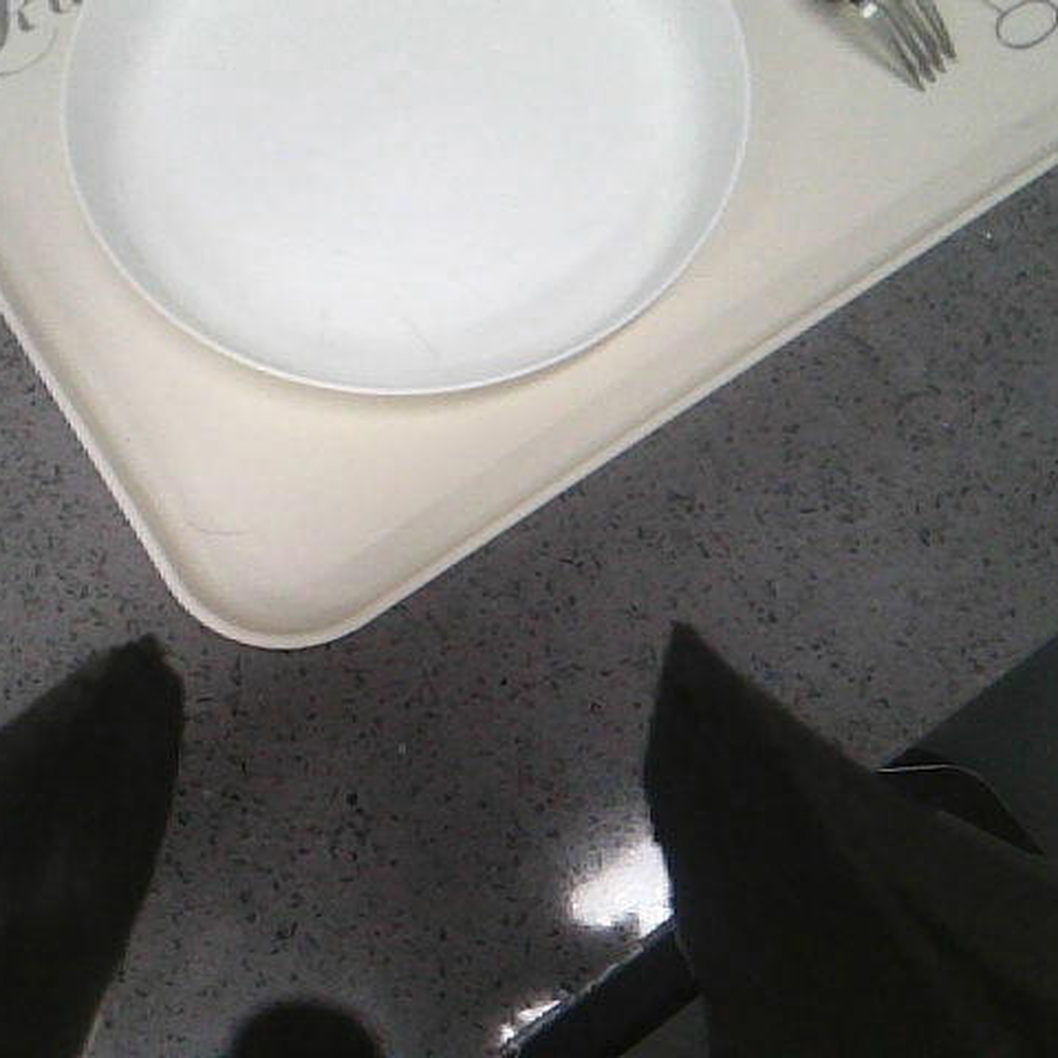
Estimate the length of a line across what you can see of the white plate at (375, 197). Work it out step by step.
Actual size ≈ 17.5 cm
Opposite edges: (80, 196), (728, 196)
Size in pixels = 728 - 80 = 648 px
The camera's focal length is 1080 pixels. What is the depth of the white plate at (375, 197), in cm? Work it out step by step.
Distance from the camera = focal length × actual size / size in pixels = 1080 × 17.5 / 648 = 29.2 cm
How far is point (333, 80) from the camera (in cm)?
32.0
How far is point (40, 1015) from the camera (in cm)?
8.8
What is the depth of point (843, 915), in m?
0.08
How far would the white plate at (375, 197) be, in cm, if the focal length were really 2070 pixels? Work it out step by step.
Distance from the camera = focal length × actual size / size in pixels = 2070 × 17.5 / 648 = 55.9 cm
